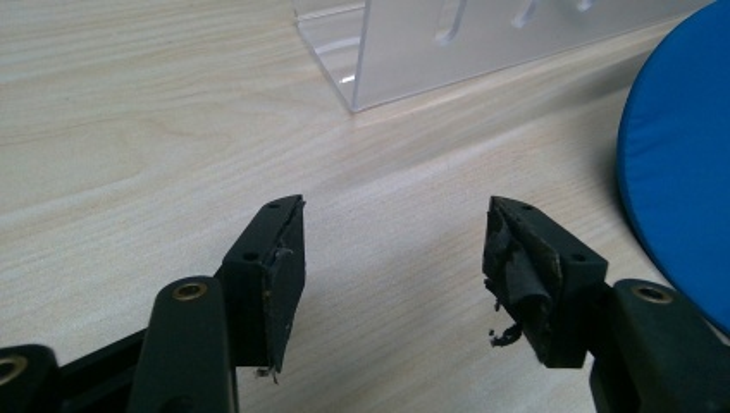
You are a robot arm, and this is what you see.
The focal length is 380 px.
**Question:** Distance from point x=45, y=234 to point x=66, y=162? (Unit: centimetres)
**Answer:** 2.8 cm

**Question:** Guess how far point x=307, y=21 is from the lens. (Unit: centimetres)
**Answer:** 18.3 cm

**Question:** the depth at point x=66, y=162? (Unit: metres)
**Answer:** 0.131 m

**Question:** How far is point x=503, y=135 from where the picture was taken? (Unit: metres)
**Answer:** 0.163 m

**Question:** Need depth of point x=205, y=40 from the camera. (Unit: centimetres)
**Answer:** 16.9 cm

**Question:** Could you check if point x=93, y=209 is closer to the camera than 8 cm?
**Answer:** nope

